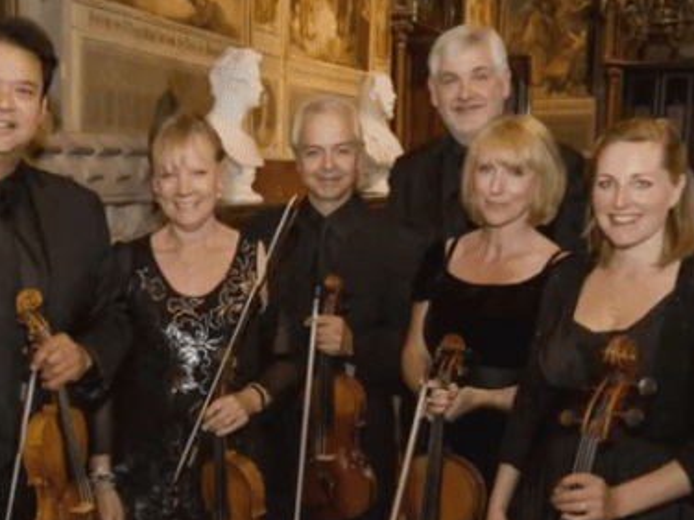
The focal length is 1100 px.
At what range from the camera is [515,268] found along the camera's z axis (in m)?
2.37

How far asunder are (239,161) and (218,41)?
1137 millimetres

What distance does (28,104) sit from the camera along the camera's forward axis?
199 centimetres

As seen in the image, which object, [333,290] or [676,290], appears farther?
[333,290]

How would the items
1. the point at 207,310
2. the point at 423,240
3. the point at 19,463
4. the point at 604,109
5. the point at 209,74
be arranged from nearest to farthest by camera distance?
1. the point at 19,463
2. the point at 207,310
3. the point at 423,240
4. the point at 209,74
5. the point at 604,109

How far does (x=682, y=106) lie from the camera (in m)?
11.8

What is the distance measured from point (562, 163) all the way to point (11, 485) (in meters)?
1.41

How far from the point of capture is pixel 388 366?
8.83 feet

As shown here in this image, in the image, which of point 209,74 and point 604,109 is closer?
point 209,74

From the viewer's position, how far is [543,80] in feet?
39.0

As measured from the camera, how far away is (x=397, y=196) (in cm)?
310

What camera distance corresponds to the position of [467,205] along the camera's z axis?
2447 mm

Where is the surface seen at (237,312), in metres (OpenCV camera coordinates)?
(-0.23, 0.11, 2.31)

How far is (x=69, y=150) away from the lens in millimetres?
3825

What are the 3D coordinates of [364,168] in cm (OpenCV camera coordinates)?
(8, -45, 559)

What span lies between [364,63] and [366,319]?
5222 millimetres

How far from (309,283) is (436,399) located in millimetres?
576

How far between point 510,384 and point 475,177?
1.46 feet

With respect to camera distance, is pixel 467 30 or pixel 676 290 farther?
pixel 467 30

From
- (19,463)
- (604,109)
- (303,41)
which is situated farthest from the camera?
(604,109)

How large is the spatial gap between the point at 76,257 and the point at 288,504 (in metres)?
0.83

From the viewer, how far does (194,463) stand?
2277 millimetres

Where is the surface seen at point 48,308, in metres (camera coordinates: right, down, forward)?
(-0.56, 0.09, 2.04)
